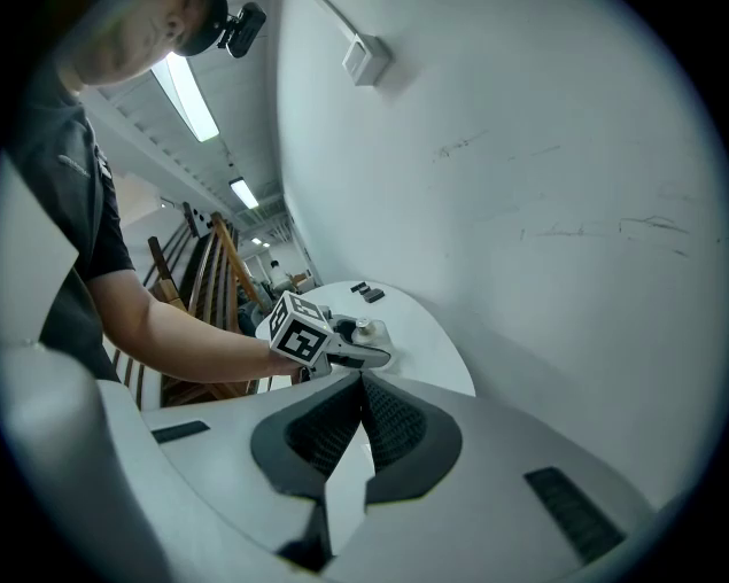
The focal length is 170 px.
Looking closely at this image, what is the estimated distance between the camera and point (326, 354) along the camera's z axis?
0.245 meters

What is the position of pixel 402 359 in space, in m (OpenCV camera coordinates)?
(0.073, 0.133, 0.319)

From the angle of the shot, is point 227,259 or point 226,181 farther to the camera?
point 227,259

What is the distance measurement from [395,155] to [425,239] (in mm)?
207

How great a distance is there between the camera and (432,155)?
25.5 cm

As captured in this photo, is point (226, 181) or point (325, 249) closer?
point (325, 249)

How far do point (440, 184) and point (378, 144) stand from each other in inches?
8.24

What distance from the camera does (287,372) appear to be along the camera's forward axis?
0.269 meters

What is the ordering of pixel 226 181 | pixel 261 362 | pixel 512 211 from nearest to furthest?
1. pixel 512 211
2. pixel 261 362
3. pixel 226 181

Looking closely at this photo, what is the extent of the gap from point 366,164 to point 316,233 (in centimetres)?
129.2

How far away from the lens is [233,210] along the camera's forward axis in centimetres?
291.0

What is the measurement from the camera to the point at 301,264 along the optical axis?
12.943 ft

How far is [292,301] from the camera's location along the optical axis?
0.762ft

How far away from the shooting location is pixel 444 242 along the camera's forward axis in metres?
0.341

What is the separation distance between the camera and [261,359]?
0.784 feet

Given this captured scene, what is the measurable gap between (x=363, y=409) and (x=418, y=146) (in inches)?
15.95

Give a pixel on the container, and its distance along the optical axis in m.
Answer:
[365, 331], 0.306 m

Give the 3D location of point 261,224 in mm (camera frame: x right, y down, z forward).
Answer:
(-2315, -1506, 3411)
